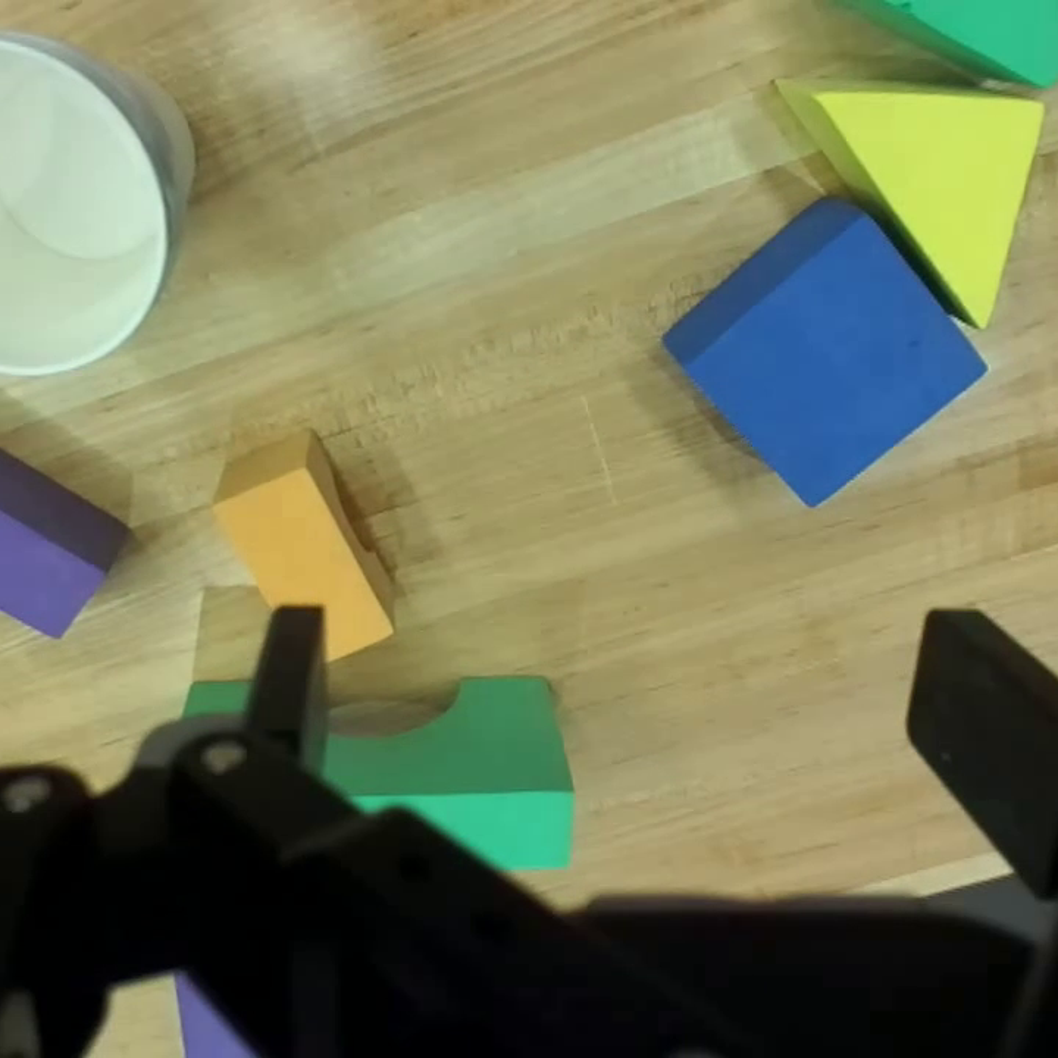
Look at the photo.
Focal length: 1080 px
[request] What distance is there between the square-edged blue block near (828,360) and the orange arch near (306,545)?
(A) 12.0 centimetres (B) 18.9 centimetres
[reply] B
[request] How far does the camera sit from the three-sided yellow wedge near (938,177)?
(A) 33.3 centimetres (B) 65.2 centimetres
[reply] A
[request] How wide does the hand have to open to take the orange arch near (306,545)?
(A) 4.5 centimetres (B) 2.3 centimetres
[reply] A
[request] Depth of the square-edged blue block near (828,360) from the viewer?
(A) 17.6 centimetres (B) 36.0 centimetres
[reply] B
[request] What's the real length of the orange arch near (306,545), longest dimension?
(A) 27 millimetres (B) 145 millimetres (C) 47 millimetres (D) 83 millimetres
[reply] D
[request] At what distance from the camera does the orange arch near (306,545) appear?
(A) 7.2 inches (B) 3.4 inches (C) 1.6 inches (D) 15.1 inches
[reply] D
